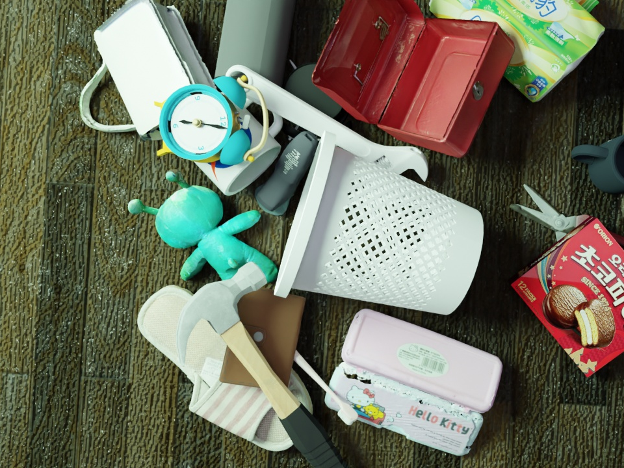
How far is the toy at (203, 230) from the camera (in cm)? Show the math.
Opposite edges: (130, 213), (260, 213)
True span: about 16.2 cm
Span in the image = 260 - 130 = 130 px
Focal length: about 600 px
Depth = focal length * true span / span in the image = 600 * 16.2 / 130 = 74.8 cm
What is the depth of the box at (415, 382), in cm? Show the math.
Opposite edges: (340, 352), (491, 408)
True span: about 20.2 cm
Span in the image = sqrt((491 - 340)^2 + (408 - 352)^2) = 161 px
Depth = focal length * true span / span in the image = 600 * 20.2 / 161 = 75.3 cm
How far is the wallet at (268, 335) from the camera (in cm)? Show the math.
Opposite edges: (271, 289), (249, 386)
True span: about 12.3 cm
Span in the image = sqrt((271 - 249)^2 + (386 - 289)^2) = 99 px
Depth = focal length * true span / span in the image = 600 * 12.3 / 99 = 74.5 cm
